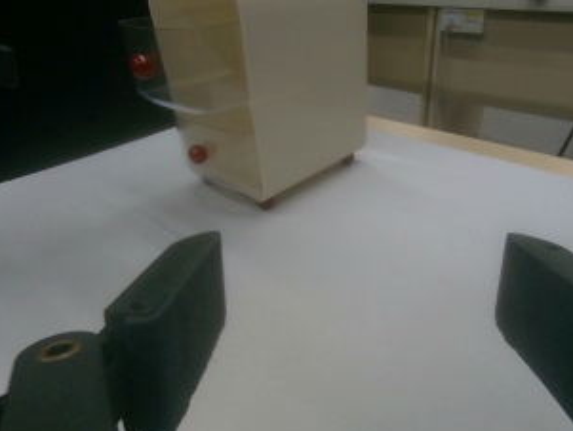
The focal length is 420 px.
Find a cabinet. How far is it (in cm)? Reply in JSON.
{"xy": [292, 86], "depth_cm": 35.4}
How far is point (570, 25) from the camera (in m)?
1.388
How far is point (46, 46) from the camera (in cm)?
80.3
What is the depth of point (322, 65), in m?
0.372
